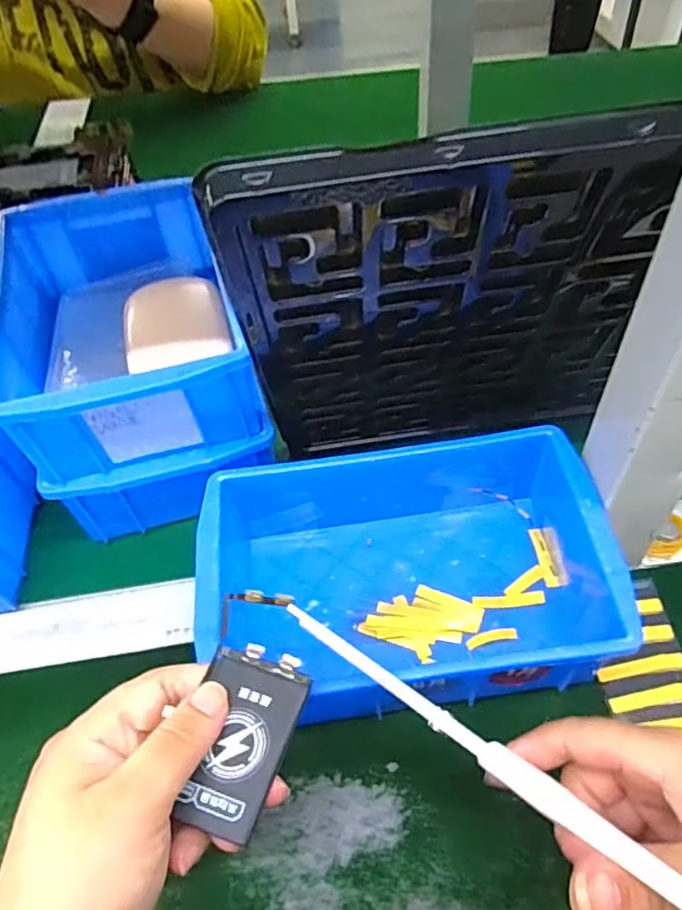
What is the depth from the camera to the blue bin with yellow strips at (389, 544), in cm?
32.8
